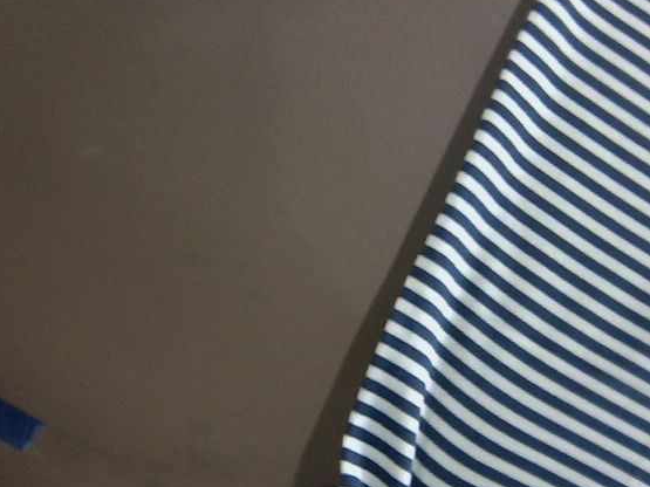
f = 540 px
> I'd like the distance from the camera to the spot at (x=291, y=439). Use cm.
15.4 cm
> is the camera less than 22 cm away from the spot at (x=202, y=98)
yes
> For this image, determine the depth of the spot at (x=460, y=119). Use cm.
15.6 cm
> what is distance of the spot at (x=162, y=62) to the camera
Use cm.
15.7 cm
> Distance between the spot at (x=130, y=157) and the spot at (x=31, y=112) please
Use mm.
32 mm
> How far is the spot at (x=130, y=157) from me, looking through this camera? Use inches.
6.2 in
